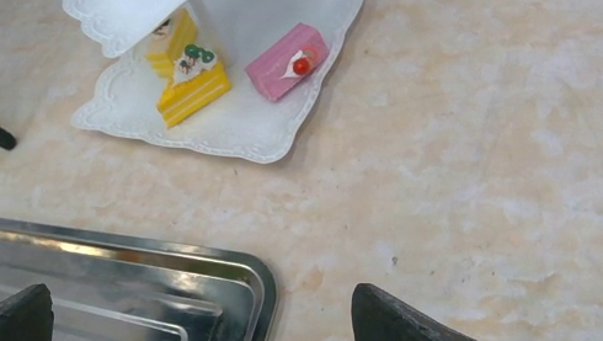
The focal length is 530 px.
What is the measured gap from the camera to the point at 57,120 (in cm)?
56.6

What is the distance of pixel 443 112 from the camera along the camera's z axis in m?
0.436

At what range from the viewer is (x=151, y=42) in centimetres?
53.0

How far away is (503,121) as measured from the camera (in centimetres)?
41.9

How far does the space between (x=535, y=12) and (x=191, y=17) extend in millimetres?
305

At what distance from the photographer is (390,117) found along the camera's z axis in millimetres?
447

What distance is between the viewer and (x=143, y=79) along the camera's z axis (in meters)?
0.548

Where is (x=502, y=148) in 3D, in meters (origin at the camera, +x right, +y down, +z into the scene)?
(0.139, -0.014, 0.405)

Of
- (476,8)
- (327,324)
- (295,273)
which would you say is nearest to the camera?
(327,324)

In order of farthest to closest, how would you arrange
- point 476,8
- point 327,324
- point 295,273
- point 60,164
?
point 60,164 > point 476,8 > point 295,273 > point 327,324

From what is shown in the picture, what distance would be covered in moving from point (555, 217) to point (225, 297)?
22.6 centimetres

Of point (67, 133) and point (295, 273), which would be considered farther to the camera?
point (67, 133)

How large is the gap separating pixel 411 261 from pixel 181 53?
0.305 meters

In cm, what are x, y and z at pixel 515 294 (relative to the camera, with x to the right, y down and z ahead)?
(12.8, 7.7, 34.3)

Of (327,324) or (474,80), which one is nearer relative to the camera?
(327,324)

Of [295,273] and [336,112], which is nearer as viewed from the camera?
[295,273]

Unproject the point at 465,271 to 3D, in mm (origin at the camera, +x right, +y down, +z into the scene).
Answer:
(104, 66, 358)

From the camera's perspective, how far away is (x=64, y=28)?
67.0cm

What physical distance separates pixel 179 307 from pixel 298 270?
96mm

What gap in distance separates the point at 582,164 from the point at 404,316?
0.314 meters

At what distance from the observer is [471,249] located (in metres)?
0.366

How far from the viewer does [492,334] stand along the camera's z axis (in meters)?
0.332

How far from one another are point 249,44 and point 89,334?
0.309 metres
